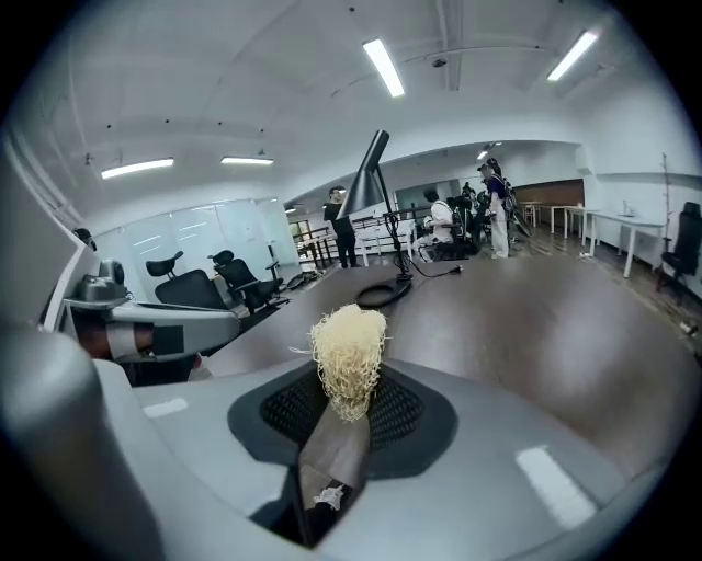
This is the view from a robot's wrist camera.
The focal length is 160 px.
Less than 30 cm from the camera: is that where the black desk lamp seen at (368, 175) is?
1. No 2. Yes
1
How much distance lies between the black desk lamp seen at (368, 175) and the spot at pixel (327, 125), point to point?
1. 272.3 cm 2. 398.1 cm 3. 582.1 cm 4. 186.2 cm
2
hey which is further back, the spot at pixel (248, 340) or the spot at pixel (290, 319)
1. the spot at pixel (290, 319) 2. the spot at pixel (248, 340)
1
the spot at pixel (327, 125) or the spot at pixel (491, 294) nearer to camera
1. the spot at pixel (491, 294) 2. the spot at pixel (327, 125)
1
Depth reading at the spot at pixel (426, 283)?
1. 54.8 cm 2. 97.8 cm
1
